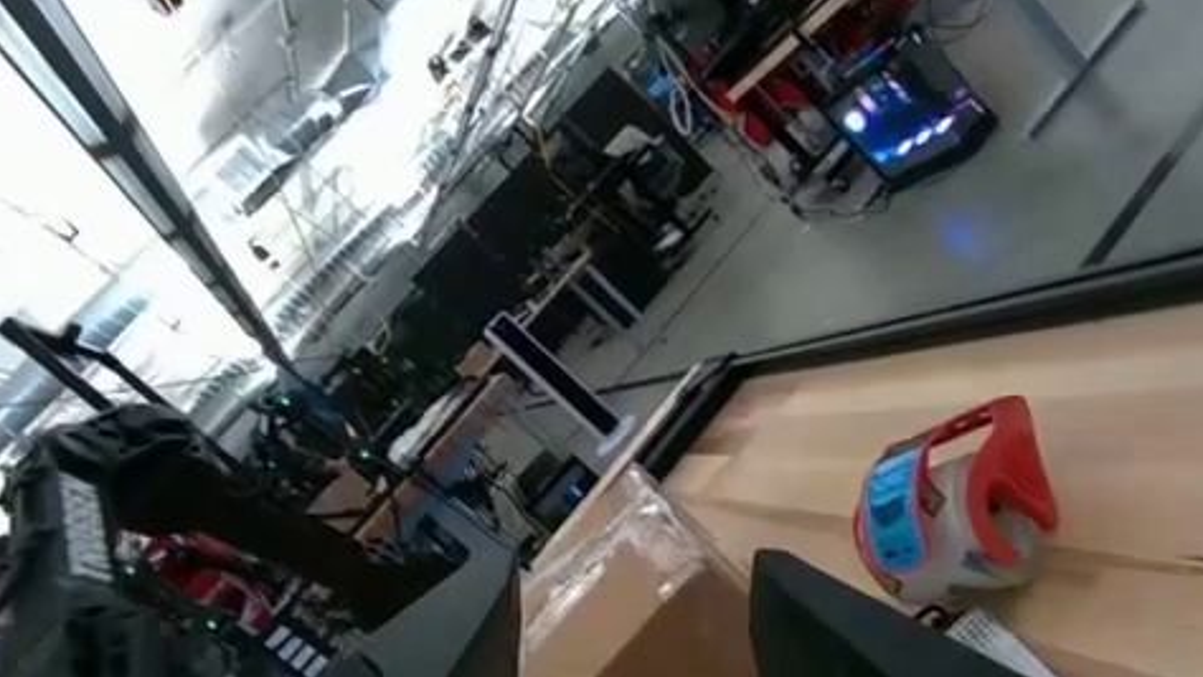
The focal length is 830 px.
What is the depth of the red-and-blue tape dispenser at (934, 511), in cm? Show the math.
True span ≈ 8.2 cm
Endpoints: (855, 534), (1048, 480)
Span in pixels = √((1048 - 855)² + (534 - 480)²) = 200 px
Distance = focal length · true span / span in pixels = 830 · 8.2 / 200 = 34.0 cm
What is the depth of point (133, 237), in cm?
405.3
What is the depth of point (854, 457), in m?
0.52
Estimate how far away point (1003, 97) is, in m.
3.64
